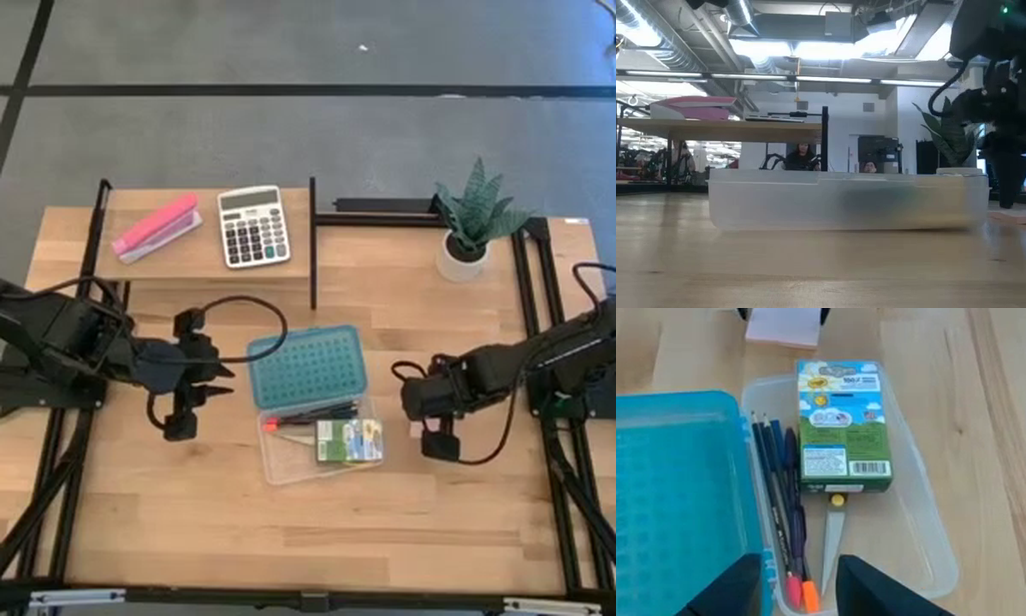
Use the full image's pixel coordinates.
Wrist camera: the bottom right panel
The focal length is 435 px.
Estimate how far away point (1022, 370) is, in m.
0.428
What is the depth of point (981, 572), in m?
0.345
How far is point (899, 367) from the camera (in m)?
0.436
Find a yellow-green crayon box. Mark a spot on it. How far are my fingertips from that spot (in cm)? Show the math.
Where the fingertips would meet: pixel (800, 578), depth ≈ 11.0 cm
Yellow-green crayon box: pixel (844, 429), depth ≈ 35.8 cm
Ahead = object depth - fingertip depth = 35.8 - 11.0 = 24.8 cm
Right of the fingertips ≈ 5.9 cm
Down from the fingertips ≈ -8.0 cm
Straight-line distance = sqrt(ahead^2 + right^2 + down^2) = sqrt(24.8^2 + 5.9^2 + (-8.0)^2) = 26.7 cm
